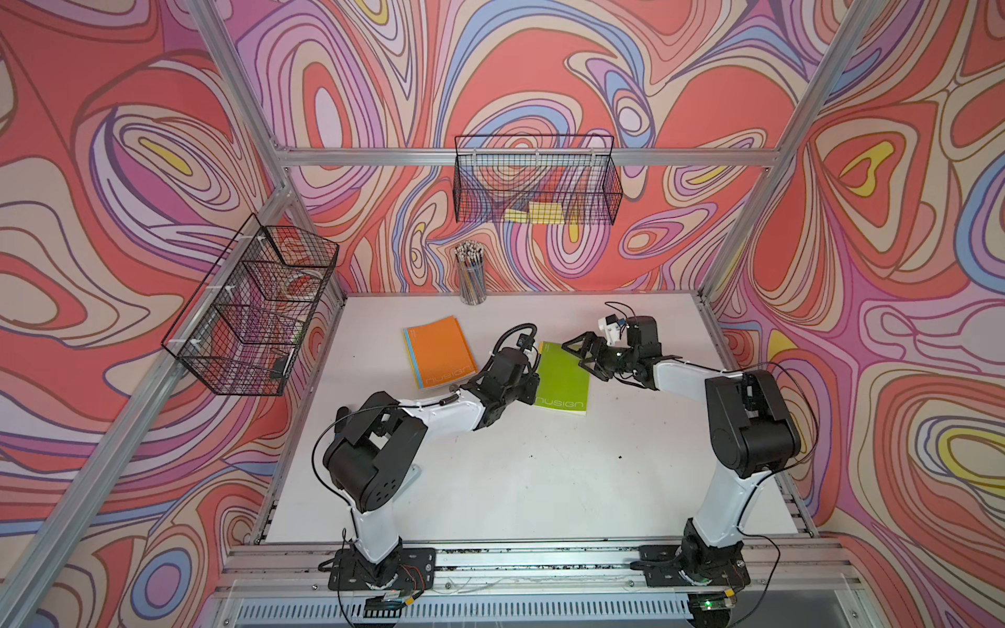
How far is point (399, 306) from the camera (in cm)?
123.7
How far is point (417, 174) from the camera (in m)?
0.97
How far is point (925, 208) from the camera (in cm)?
61.1
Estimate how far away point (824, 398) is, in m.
0.80
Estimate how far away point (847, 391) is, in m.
0.75
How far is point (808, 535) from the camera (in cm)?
81.0
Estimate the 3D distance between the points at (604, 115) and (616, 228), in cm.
31.2
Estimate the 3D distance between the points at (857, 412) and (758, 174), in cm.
59.6
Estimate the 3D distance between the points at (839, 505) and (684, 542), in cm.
37.9
